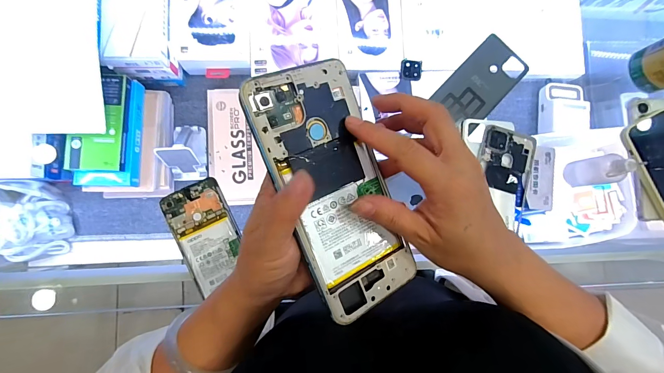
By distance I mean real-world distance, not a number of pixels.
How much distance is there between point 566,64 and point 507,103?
0.510ft

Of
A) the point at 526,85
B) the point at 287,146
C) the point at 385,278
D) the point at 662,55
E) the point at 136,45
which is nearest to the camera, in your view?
the point at 287,146

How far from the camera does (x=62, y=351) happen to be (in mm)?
1486

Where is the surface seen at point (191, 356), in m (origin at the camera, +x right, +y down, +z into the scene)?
(-0.102, 0.124, 0.236)

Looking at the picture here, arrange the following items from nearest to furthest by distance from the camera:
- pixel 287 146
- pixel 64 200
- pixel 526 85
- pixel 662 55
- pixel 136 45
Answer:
pixel 287 146 → pixel 662 55 → pixel 136 45 → pixel 64 200 → pixel 526 85

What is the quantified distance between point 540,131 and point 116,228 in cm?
90.5

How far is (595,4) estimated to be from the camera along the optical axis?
2.015m

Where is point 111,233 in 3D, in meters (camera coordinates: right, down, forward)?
(-0.432, 0.093, 0.633)

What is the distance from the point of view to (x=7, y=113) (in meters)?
0.579

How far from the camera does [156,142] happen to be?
0.615 meters

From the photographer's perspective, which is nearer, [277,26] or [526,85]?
[277,26]

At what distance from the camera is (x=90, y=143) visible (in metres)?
0.552

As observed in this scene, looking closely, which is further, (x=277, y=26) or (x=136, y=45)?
(x=277, y=26)

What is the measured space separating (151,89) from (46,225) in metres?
0.317

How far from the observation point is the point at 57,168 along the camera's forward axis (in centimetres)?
56.6

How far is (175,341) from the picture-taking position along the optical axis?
243 millimetres

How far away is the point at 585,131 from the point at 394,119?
2.117ft

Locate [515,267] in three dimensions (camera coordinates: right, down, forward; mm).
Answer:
(126, 55, 222)

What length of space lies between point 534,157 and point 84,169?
709 mm

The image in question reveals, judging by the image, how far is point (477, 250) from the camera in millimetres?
208

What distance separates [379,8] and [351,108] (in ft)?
1.836

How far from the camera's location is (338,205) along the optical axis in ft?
0.699
